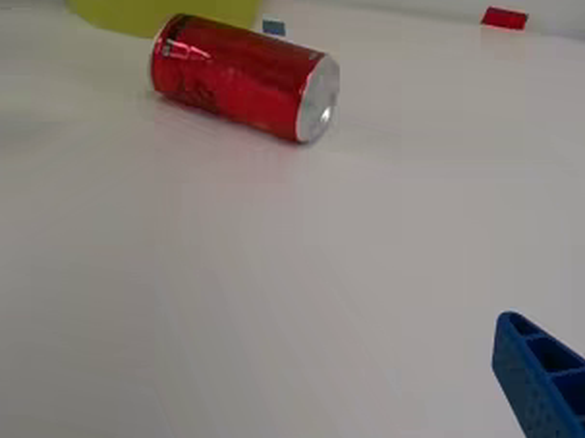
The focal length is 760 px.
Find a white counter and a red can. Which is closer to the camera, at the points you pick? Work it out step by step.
White counter: at (265, 373), depth ~ 26.7 cm
Red can: at (244, 78), depth ~ 43.1 cm
Comparison: 26.7 < 43.1
Closer: white counter
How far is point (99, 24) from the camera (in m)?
0.582
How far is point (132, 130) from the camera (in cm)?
42.7
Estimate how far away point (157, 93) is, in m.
0.481
